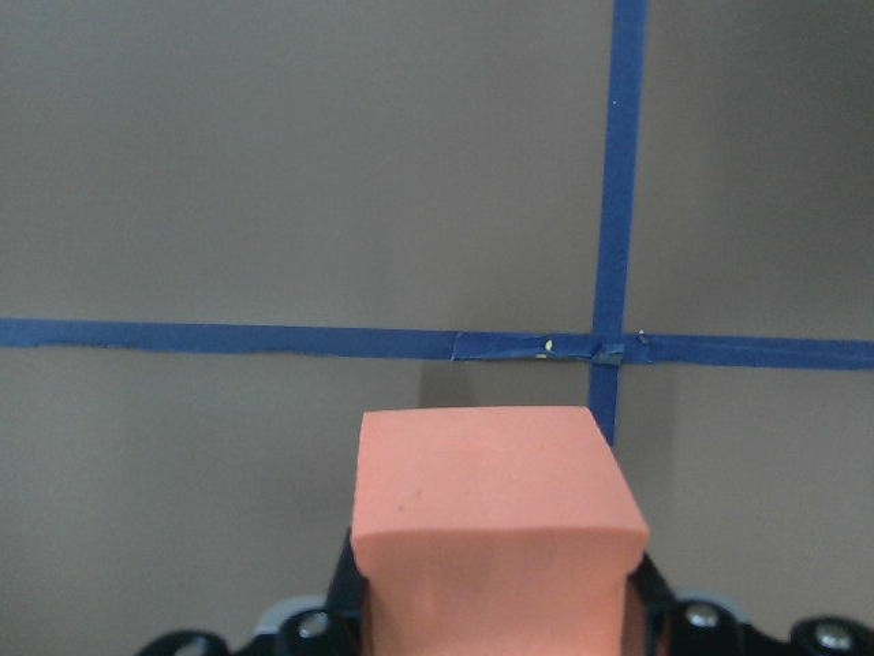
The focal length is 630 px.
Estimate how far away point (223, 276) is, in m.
0.21
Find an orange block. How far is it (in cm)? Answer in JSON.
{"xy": [499, 526], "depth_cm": 14.5}
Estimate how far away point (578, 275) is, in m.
0.21
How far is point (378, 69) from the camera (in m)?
0.21
